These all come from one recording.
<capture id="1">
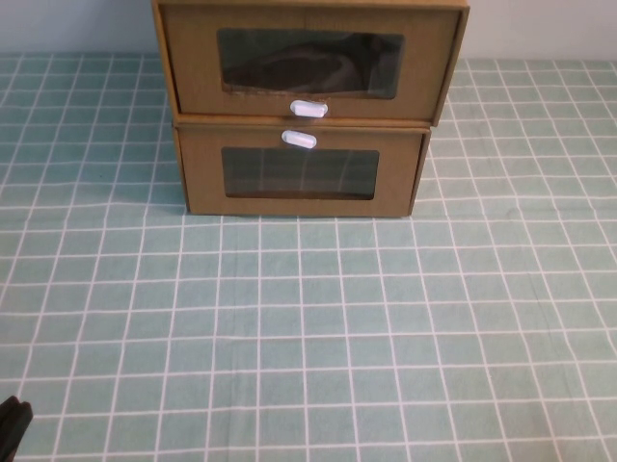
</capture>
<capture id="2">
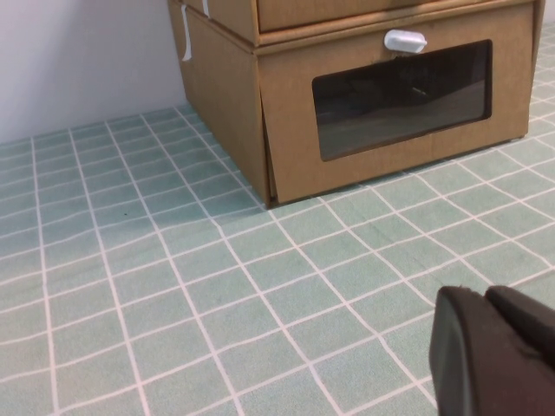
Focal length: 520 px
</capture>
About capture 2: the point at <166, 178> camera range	0.543 meters
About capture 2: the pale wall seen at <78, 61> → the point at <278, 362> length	0.507 meters
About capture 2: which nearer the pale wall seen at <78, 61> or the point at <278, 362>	the point at <278, 362>
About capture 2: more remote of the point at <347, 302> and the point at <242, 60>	the point at <242, 60>
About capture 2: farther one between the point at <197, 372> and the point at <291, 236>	the point at <291, 236>
